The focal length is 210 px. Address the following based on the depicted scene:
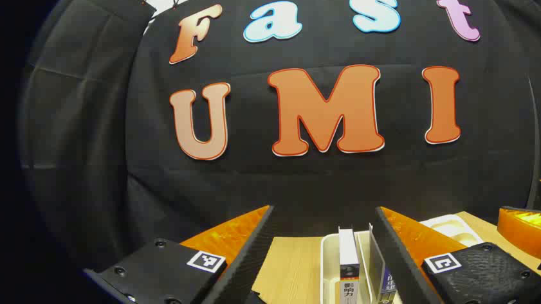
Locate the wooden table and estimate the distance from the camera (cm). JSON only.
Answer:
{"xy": [291, 278], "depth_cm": 51.4}

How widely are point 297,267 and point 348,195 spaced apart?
1.113 feet

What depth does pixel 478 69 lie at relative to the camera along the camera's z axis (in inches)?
16.49

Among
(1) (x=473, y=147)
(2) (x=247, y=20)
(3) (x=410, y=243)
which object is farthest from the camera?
(2) (x=247, y=20)

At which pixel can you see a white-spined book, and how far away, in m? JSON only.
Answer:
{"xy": [348, 272], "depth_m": 0.262}

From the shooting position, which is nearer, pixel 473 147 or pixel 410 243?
pixel 410 243

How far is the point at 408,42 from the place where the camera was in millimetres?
513

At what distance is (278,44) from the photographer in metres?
0.650

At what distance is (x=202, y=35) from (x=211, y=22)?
75 millimetres

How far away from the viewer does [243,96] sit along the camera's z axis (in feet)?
2.336

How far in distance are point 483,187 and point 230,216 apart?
1086 millimetres

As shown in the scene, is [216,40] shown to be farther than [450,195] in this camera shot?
Yes

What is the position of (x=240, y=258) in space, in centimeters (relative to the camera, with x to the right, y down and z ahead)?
(-1.7, 5.7, 8.5)

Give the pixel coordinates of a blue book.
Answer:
[385, 282]

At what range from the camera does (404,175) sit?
60.1 centimetres

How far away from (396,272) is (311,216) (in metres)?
0.692

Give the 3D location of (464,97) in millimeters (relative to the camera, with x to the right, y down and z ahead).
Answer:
(694, -210, 471)

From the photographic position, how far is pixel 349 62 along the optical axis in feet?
1.943

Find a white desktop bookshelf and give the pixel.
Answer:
(327, 303)

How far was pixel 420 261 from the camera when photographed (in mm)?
61

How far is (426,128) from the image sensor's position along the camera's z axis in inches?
21.57
